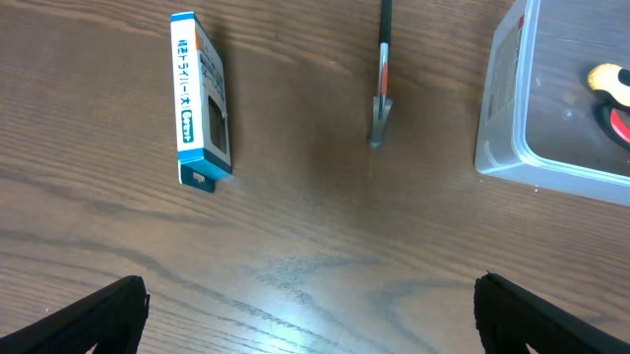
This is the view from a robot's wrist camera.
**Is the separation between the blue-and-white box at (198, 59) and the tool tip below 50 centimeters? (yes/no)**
yes

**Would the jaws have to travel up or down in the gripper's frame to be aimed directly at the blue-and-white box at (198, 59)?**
up

